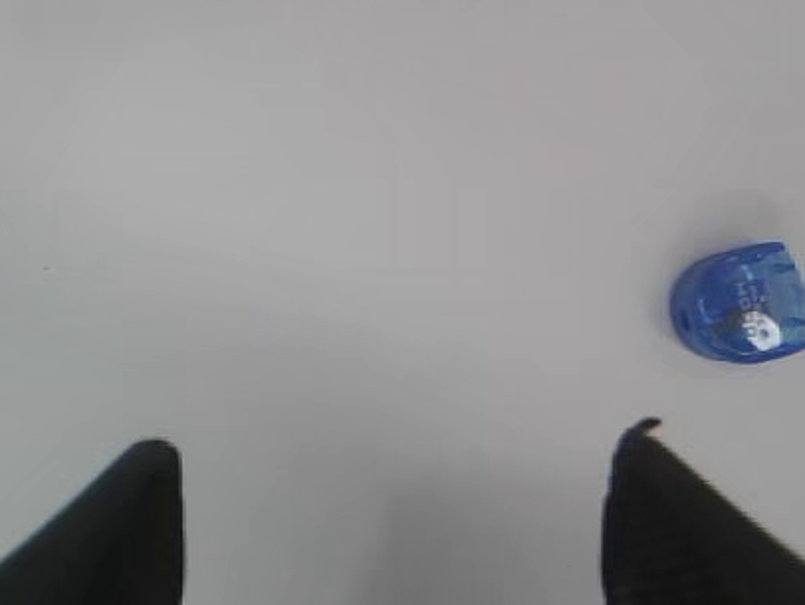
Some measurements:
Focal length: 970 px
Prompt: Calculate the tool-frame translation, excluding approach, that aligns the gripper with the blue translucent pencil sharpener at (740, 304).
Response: In the tool frame, pointing the fingers straight at the blue translucent pencil sharpener at (740, 304) calls for a shift of 0.110m to the right and 0.053m down.

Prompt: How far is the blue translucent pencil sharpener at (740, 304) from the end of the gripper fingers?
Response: The gap from the gripper tips to the blue translucent pencil sharpener at (740, 304) is around 0.217m.

